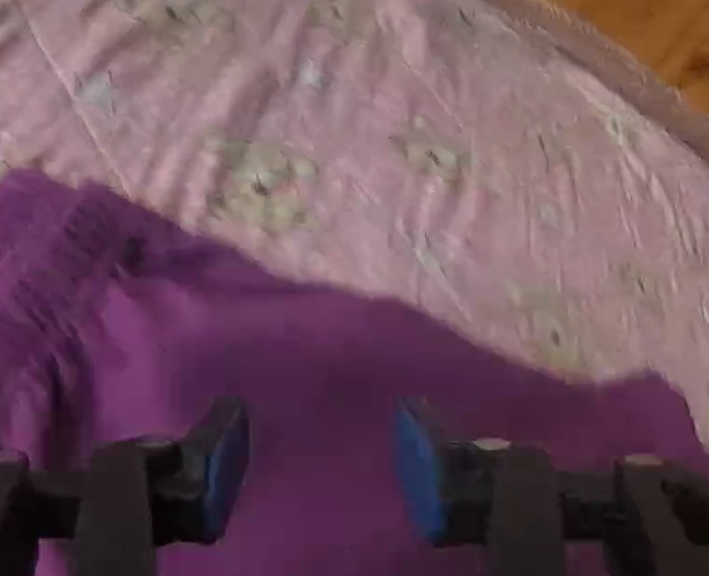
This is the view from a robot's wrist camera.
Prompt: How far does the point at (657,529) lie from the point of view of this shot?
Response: Approximately 7.7 centimetres.

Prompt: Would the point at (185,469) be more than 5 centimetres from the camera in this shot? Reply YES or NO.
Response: YES

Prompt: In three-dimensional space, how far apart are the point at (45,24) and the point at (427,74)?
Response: About 23.6 centimetres.

